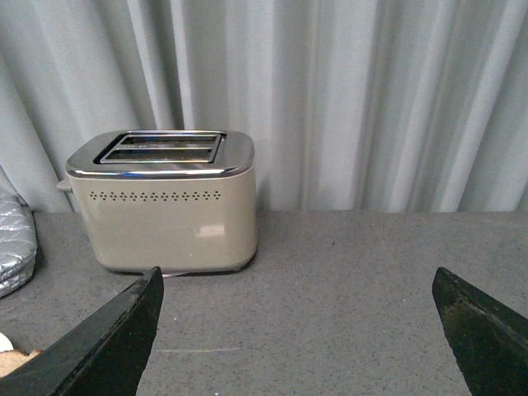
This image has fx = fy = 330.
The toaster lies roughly 35.9 cm from the fingertips.
